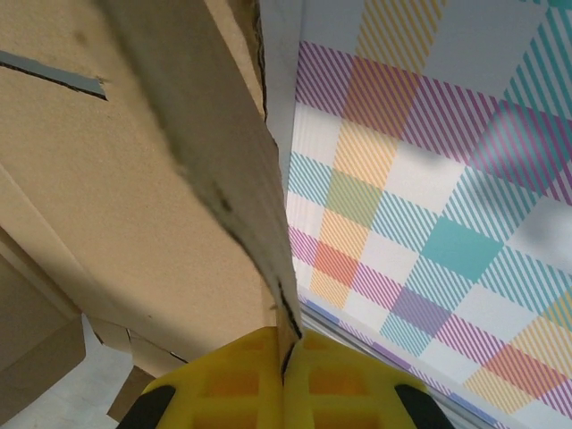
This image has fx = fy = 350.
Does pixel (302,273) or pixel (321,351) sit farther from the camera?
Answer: Of the two, pixel (302,273) and pixel (321,351), the farther is pixel (302,273).
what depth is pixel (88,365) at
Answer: Relative to the camera, pixel (88,365) sits at a depth of 40.9 cm.
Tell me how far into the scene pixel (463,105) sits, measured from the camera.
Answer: Seen from the camera, pixel (463,105) lies at a depth of 39.3 cm.
